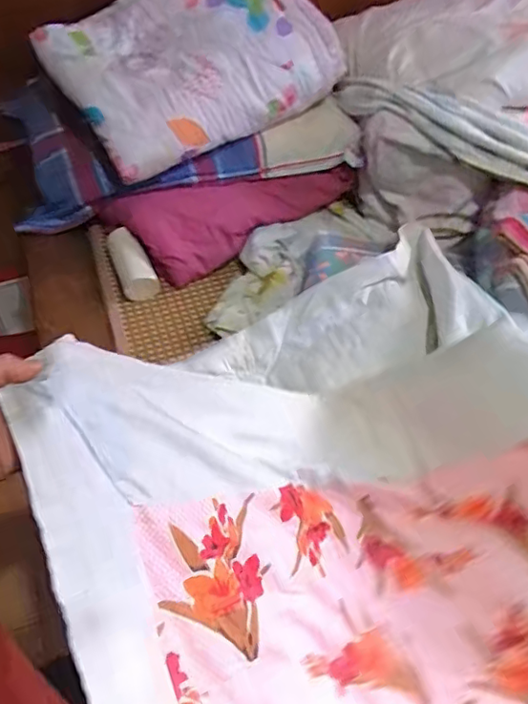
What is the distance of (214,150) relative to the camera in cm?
94.7

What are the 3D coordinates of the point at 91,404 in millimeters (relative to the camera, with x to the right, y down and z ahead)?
(-127, 38, 405)

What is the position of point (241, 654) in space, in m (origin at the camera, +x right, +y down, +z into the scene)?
(-0.020, 0.258, 0.490)

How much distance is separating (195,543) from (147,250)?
1.853ft

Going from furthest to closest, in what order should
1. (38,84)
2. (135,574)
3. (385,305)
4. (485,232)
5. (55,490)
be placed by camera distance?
(38,84) > (485,232) > (385,305) > (135,574) > (55,490)

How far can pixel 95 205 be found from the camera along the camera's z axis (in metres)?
0.971

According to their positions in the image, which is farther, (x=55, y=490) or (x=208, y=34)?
(x=208, y=34)

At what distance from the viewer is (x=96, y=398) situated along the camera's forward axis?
41.1cm

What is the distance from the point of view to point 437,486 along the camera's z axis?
0.662 meters

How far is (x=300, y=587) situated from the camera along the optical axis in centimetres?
55.8

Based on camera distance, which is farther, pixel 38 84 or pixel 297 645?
pixel 38 84

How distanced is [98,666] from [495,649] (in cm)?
46.7

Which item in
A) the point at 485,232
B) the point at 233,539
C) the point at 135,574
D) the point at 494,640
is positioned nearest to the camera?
the point at 135,574

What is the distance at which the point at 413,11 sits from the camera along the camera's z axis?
1.032m

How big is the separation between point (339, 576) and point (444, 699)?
168 mm

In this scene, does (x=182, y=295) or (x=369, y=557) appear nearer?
(x=369, y=557)

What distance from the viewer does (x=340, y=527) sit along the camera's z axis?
2.057 ft

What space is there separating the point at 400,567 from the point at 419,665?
0.097 meters

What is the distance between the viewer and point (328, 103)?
1.032m

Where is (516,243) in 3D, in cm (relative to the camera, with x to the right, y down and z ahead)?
(34.0, -14.8, 75.9)

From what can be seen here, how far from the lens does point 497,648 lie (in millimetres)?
638

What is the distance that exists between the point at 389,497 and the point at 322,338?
226 mm

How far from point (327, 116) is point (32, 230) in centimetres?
58.3
